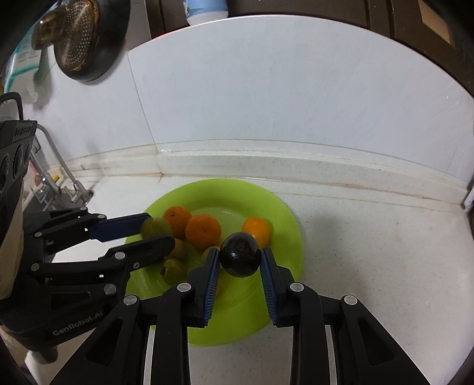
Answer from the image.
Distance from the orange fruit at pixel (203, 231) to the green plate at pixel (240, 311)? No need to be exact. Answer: 0.09 metres
